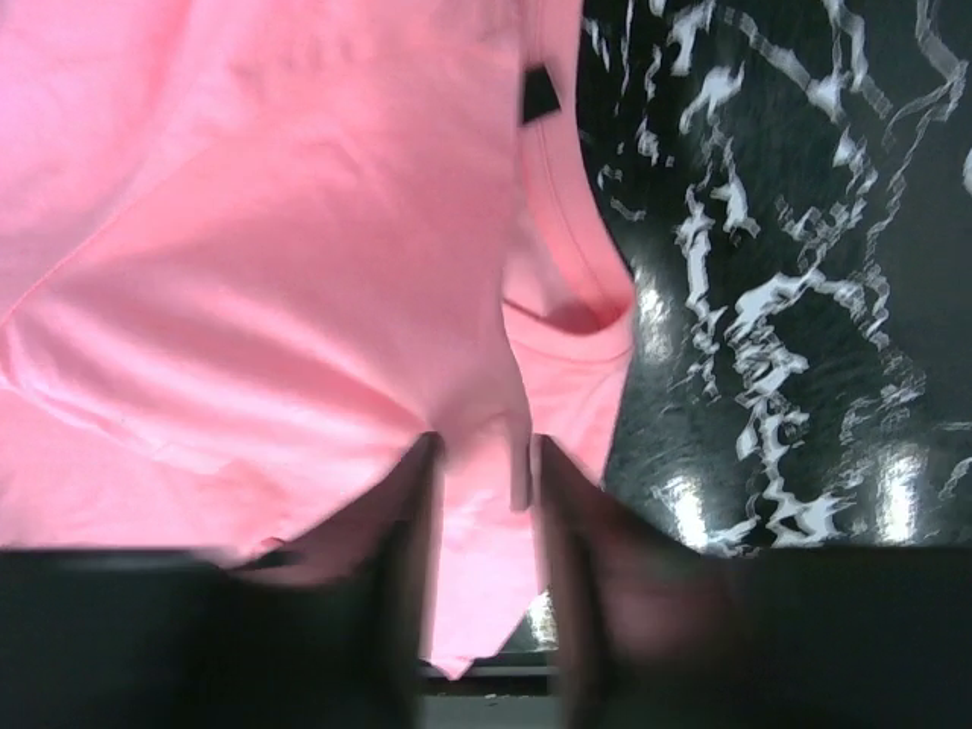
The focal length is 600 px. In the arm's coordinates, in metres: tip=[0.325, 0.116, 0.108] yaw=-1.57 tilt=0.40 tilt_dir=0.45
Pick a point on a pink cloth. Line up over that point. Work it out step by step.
Pink cloth: pixel (295, 249)
Where the gripper would land: (532, 303)
Offset right in the picture ~ -0.081 m
Offset up in the picture ~ 0.026 m
Picture right, in the arm's axes = (cos(yaw), sin(yaw)) = (cos(-1.57), sin(-1.57)) = (0.001, -1.000)
Picture up, in the arm's axes = (-sin(yaw), cos(yaw)) = (1.000, 0.001)
Move = offset right * picture right + offset up * picture up = -0.081 * (0.001, -1.000) + 0.026 * (1.000, 0.001) = (0.026, 0.081) m
New position = tip + move = (0.325, 0.116) + (0.026, 0.081) = (0.351, 0.197) m
Distance to move = sqrt(0.026**2 + 0.081**2) = 0.085 m
Already lined up (within 0.02 m)? 0.085 >= 0.02, so no
